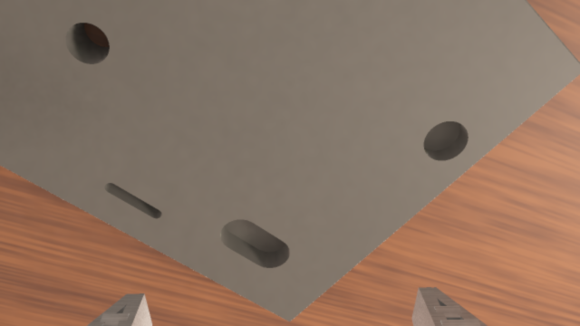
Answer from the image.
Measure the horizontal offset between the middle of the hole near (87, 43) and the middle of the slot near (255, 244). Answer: 99 millimeters.
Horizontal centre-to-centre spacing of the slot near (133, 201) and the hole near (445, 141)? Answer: 120 millimeters.
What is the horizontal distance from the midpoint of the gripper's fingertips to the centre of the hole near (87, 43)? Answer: 81 millimeters.
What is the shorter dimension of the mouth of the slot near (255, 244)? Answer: 16 millimeters.
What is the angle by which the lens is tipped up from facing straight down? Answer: 31 deg.
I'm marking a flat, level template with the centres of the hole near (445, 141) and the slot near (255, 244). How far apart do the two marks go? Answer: 86 millimeters.
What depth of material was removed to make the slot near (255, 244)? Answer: 10 millimeters.
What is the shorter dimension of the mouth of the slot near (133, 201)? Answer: 5 millimeters.
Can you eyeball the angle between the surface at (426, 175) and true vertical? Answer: 90 deg.
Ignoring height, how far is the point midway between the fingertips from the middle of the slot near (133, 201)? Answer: 54 millimeters.
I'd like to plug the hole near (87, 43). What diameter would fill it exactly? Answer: 13 millimeters.
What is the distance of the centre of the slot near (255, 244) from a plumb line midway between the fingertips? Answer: 31 millimeters.
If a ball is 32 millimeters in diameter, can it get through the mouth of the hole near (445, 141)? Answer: No.
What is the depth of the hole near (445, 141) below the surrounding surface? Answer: 8 millimeters.
